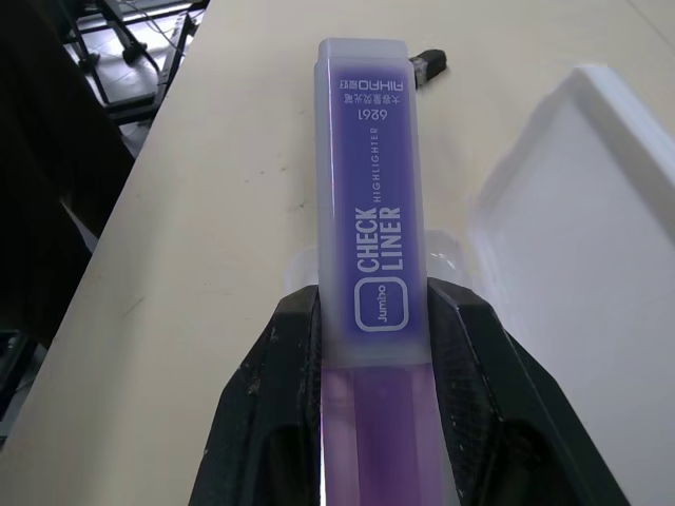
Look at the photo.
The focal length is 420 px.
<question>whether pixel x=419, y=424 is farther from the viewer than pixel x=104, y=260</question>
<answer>No</answer>
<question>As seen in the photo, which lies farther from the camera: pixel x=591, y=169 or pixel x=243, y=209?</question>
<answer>Pixel x=243, y=209</answer>
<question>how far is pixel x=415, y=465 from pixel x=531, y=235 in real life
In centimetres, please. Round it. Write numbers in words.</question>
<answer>Ten centimetres</answer>
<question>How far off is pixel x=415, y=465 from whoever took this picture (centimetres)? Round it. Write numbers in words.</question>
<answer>Nine centimetres</answer>
